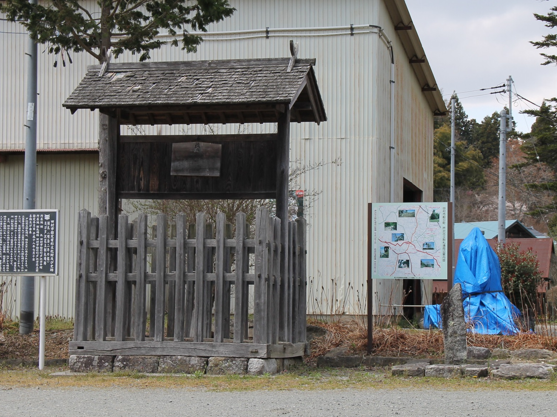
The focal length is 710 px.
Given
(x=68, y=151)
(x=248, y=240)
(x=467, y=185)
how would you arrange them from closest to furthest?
(x=248, y=240)
(x=68, y=151)
(x=467, y=185)

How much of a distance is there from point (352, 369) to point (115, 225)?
3.99 metres

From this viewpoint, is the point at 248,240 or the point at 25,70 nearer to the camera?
the point at 248,240

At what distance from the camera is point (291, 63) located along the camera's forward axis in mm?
10143

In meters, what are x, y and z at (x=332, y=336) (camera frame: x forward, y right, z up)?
(12.27, 0.94, -2.21)

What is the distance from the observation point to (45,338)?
12387 mm

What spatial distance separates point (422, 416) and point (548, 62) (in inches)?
1264

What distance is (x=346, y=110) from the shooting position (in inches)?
678

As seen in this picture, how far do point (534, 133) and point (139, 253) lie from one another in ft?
114

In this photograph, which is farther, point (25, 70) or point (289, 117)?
point (25, 70)

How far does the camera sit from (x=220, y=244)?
9142 mm

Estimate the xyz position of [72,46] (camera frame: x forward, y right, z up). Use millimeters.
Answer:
(14488, -4201, 3311)

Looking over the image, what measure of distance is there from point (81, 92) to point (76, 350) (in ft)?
11.8

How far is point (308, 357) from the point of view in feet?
36.3

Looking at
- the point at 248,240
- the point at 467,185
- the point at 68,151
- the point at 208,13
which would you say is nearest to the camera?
the point at 248,240

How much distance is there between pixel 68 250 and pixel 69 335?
4655 mm

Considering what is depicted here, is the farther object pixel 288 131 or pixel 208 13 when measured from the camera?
pixel 208 13

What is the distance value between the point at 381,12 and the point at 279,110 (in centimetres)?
868

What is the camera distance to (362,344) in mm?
11387

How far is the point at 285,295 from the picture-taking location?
9.74 meters

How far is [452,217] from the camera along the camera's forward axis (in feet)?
37.1

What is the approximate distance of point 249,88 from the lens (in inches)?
383

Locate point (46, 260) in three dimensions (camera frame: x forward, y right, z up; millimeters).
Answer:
(10066, -3295, -740)
